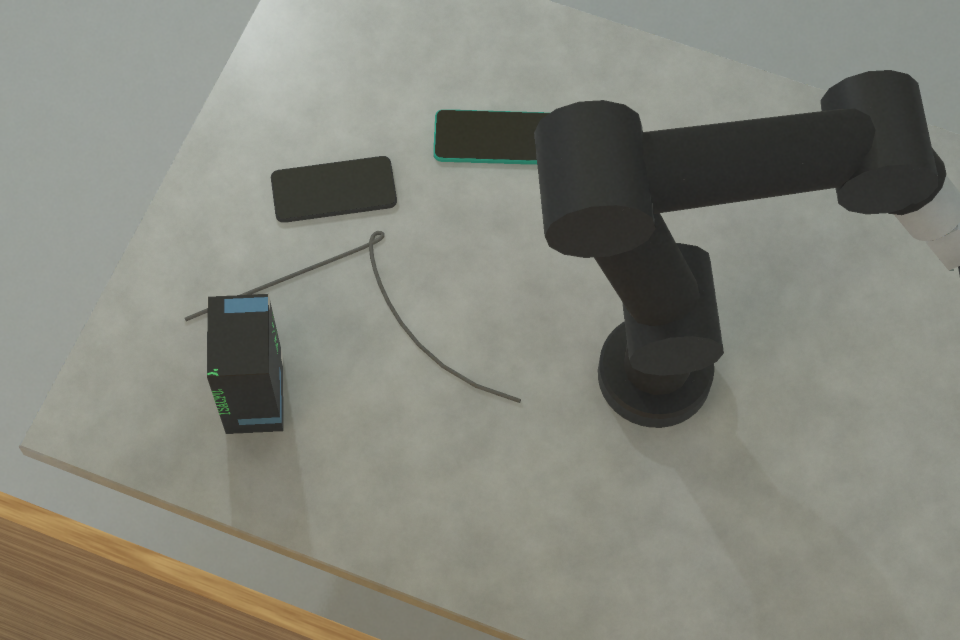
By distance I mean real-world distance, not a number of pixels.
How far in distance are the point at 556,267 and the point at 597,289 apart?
0.182 feet

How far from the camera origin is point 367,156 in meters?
2.129

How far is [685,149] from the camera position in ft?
5.225

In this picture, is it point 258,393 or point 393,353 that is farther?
point 393,353

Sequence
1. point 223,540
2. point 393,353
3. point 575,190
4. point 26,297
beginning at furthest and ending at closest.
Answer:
1. point 26,297
2. point 223,540
3. point 393,353
4. point 575,190

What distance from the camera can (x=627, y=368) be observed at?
6.421 ft

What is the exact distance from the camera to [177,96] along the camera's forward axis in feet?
9.760

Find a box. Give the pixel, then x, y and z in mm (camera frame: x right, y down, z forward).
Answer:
(245, 363), at (-245, 45, 1833)

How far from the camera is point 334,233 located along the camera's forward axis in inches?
82.03

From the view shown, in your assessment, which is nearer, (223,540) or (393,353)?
(393,353)

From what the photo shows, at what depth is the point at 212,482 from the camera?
1949 millimetres

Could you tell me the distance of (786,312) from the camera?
2.044 metres

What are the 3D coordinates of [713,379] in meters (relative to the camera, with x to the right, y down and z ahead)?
(0.267, 0.068, 2.007)

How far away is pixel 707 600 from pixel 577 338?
0.338m

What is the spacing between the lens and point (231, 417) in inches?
75.97

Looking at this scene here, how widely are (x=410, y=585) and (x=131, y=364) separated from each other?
0.416 m

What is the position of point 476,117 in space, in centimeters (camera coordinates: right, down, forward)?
(-0.4, -24.8, 214.4)

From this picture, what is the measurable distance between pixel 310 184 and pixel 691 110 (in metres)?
0.477
